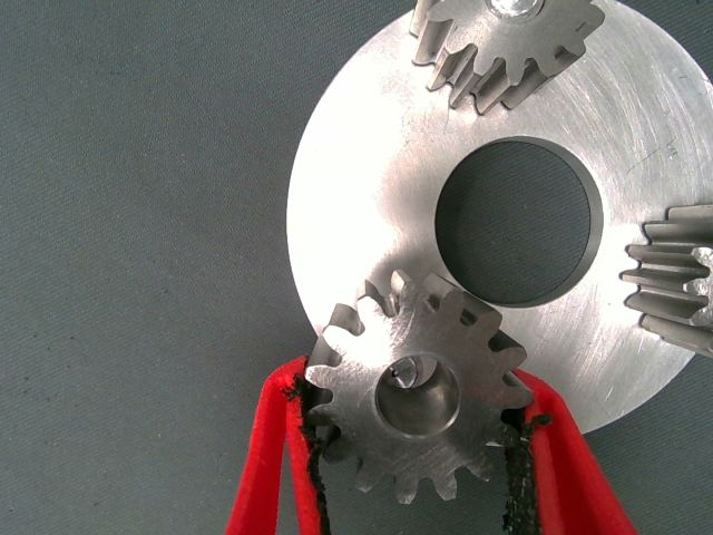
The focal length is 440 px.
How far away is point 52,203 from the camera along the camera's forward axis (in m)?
0.128

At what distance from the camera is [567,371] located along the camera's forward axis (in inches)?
5.07

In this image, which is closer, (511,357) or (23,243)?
(511,357)

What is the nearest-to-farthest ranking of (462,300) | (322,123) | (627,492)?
(462,300) → (322,123) → (627,492)

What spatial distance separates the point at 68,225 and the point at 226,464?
88mm

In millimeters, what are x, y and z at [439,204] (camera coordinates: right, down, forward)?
(22, -20, 129)

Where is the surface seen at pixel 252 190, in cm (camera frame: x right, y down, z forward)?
(-3.3, -2.4, 12.8)

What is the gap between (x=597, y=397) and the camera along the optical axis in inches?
5.11

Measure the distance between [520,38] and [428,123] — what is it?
3.2 centimetres

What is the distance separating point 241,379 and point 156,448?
0.036 m

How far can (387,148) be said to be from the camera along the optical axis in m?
0.121

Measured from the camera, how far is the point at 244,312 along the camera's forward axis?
0.432 ft

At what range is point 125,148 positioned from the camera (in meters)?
0.127

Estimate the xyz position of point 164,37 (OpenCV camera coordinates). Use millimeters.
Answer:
(-58, -68, 124)

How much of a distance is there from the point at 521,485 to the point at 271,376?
49 millimetres

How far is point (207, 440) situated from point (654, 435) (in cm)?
14.3

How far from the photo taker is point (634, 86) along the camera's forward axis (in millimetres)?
120

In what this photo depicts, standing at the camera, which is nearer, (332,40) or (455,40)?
(455,40)

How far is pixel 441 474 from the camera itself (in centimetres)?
8.1

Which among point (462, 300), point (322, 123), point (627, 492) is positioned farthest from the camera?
point (627, 492)

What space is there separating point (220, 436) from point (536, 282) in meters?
0.109

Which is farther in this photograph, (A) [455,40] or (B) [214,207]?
(B) [214,207]

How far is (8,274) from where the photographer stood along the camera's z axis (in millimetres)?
130
